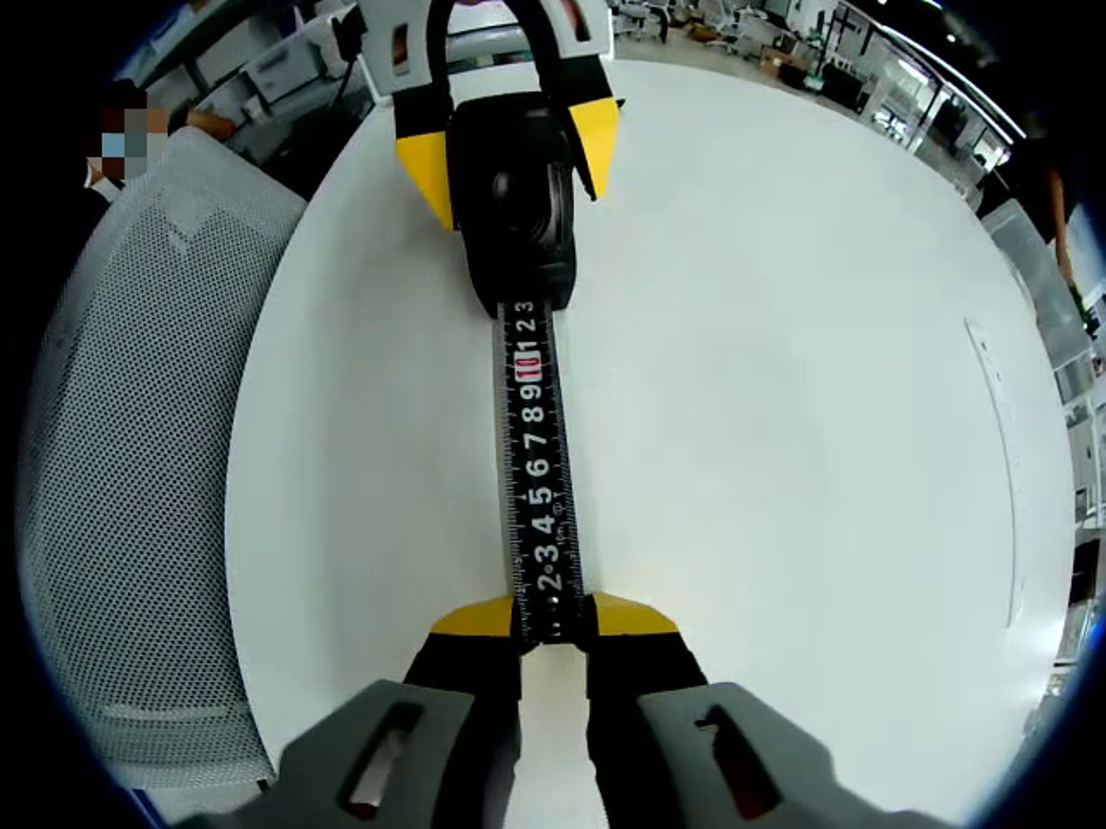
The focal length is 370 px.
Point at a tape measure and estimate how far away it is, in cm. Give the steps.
Position in the image: (543, 539)
Endpoints: (501, 476), (568, 468)
Span in the image = sqrt((568 - 501)**2 + (476 - 468)**2) = 67 px
Physical span ~ 2.2 cm
Distance = focal length * physical span / span in the image = 370 * 2.2 / 67 = 12.1 cm
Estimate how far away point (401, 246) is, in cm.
18.1
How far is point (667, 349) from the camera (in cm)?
15.4
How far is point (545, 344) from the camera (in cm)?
13.4
